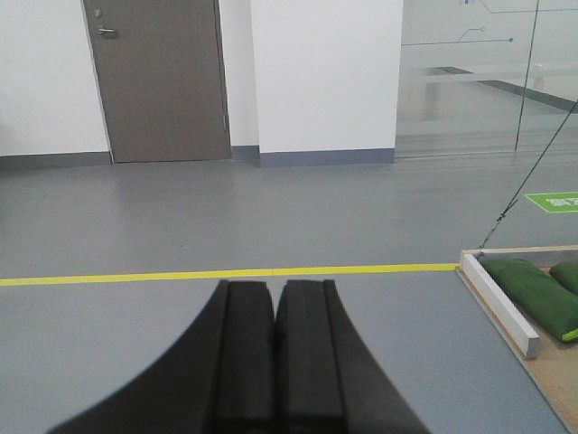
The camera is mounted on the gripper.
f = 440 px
grey door position in the image	(158, 78)
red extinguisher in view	False
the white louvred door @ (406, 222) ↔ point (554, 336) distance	Not in the image
